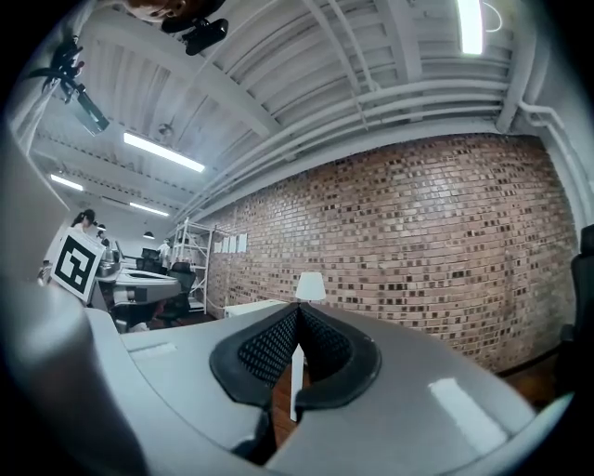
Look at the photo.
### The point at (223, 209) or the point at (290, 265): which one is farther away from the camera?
The point at (223, 209).

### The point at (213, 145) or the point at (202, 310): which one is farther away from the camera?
The point at (202, 310).

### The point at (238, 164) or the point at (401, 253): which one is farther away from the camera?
The point at (238, 164).

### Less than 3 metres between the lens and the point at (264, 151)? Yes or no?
Yes.

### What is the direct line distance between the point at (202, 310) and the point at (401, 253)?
3.65 metres.

